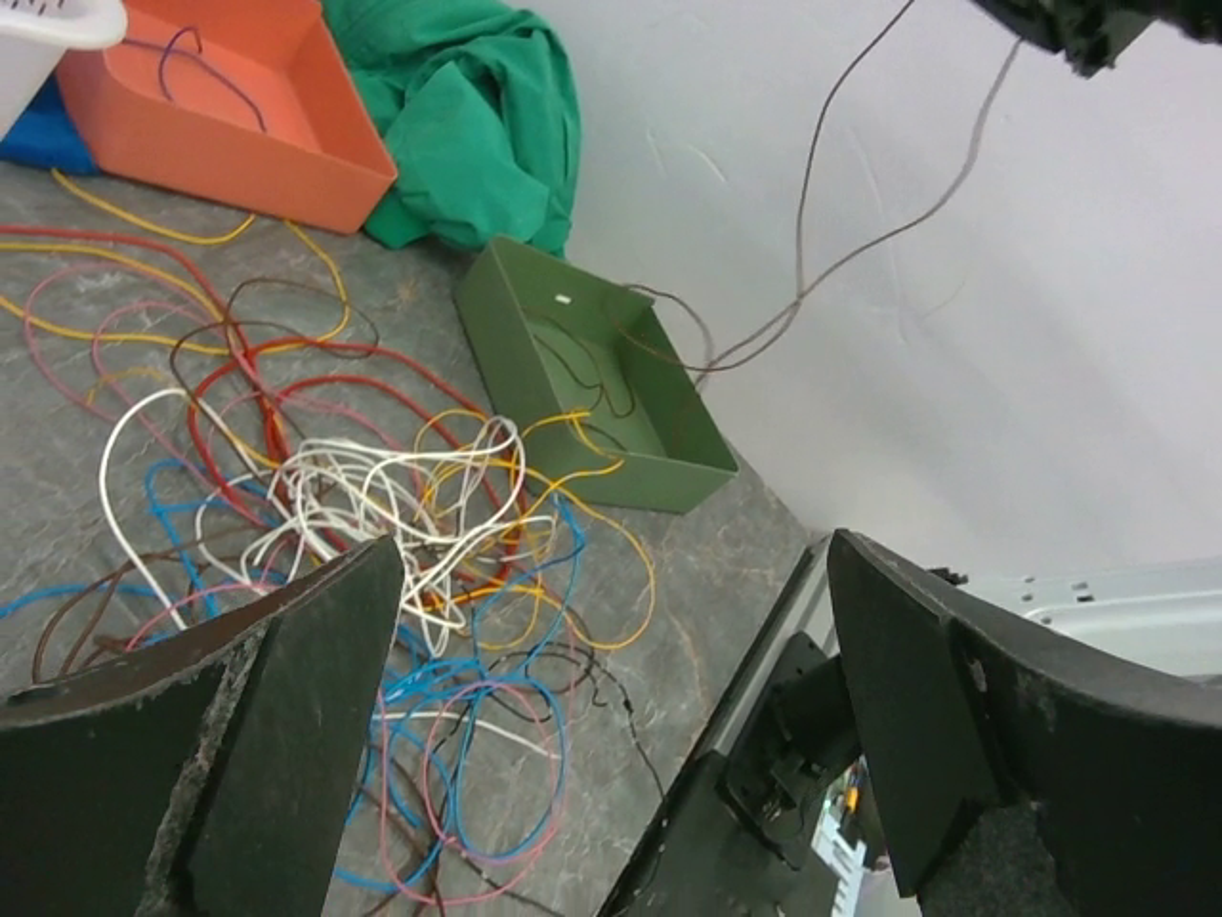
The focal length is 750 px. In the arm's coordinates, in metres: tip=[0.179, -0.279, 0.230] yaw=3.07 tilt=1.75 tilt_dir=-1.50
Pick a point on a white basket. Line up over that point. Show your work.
White basket: pixel (100, 29)
Going straight down, the gripper lands at: (226, 914)
Offset right in the picture ≈ -0.206 m
Offset up in the picture ≈ 0.245 m
Picture right, in the arm's axes = (cos(yaw), sin(yaw)) = (cos(3.07), sin(3.07)) = (-0.997, 0.072)
Picture up, in the arm's axes = (-sin(yaw), cos(yaw)) = (-0.072, -0.997)
Move = offset right * picture right + offset up * picture up = -0.206 * (-0.997, 0.072) + 0.245 * (-0.072, -0.997) = (0.188, -0.259) m
Goal = tip + move = (0.179, -0.279) + (0.188, -0.259) = (0.367, -0.538) m
Distance to move = sqrt(0.188^2 + (-0.259)^2) = 0.320 m
Lined up already (within 0.02 m)? 0.320 >= 0.02, so no
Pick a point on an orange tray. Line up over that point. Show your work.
Orange tray: pixel (316, 167)
Going straight down, the gripper lands at: (226, 914)
Offset right in the picture ≈ -0.132 m (as if seen from straight overhead; perspective puts the point's pixel right of the landing spot)
Offset up in the picture ≈ 0.392 m
Picture right, in the arm's axes = (cos(yaw), sin(yaw)) = (cos(3.07), sin(3.07)) = (-0.997, 0.072)
Picture up, in the arm's axes = (-sin(yaw), cos(yaw)) = (-0.072, -0.997)
Move = offset right * picture right + offset up * picture up = -0.132 * (-0.997, 0.072) + 0.392 * (-0.072, -0.997) = (0.103, -0.400) m
Goal = tip + move = (0.179, -0.279) + (0.103, -0.400) = (0.282, -0.679) m
Distance to move = sqrt(0.103^2 + (-0.400)^2) = 0.413 m
Lined up already (within 0.02 m)? 0.413 >= 0.02, so no
